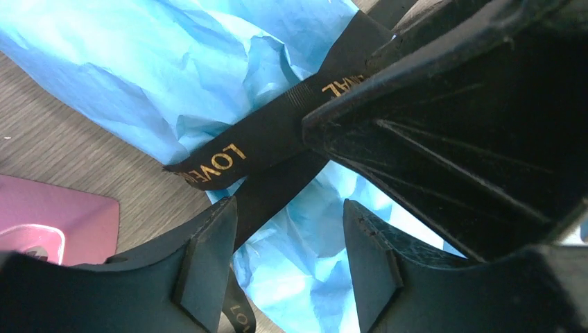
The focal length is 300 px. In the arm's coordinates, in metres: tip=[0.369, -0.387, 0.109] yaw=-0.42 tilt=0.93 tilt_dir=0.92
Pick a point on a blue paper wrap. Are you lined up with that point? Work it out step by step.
Blue paper wrap: pixel (164, 66)
Going straight down, the gripper lands at: (287, 204)
Gap right in the image ≈ -0.057 m
Gap up in the image ≈ 0.061 m
Image right, in the arm's axes = (cos(yaw), sin(yaw)) = (cos(-0.42), sin(-0.42)) = (0.913, -0.408)
Image up, in the arm's axes = (-sin(yaw), cos(yaw)) = (0.408, 0.913)
Move = gap right * image right + gap up * image up = -0.057 * (0.913, -0.408) + 0.061 * (0.408, 0.913) = (-0.027, 0.079) m
New position = tip + move = (0.369, -0.387) + (-0.027, 0.079) = (0.342, -0.308) m
Length of the move = sqrt((-0.027)^2 + 0.079^2) = 0.083 m
Lined up (within 0.02 m)? 0.083 >= 0.02, so no
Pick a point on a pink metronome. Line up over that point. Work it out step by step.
Pink metronome: pixel (57, 220)
Going straight down, the gripper lands at: (287, 204)
Gap right in the image ≈ -0.109 m
Gap up in the image ≈ -0.007 m
Image right, in the arm's axes = (cos(yaw), sin(yaw)) = (cos(-0.42), sin(-0.42)) = (0.913, -0.408)
Image up, in the arm's axes = (-sin(yaw), cos(yaw)) = (0.408, 0.913)
Move = gap right * image right + gap up * image up = -0.109 * (0.913, -0.408) + (-0.007) * (0.408, 0.913) = (-0.102, 0.038) m
New position = tip + move = (0.369, -0.387) + (-0.102, 0.038) = (0.267, -0.349) m
Length of the move = sqrt((-0.102)^2 + 0.038^2) = 0.109 m
Lined up already (within 0.02 m)? 0.109 >= 0.02, so no
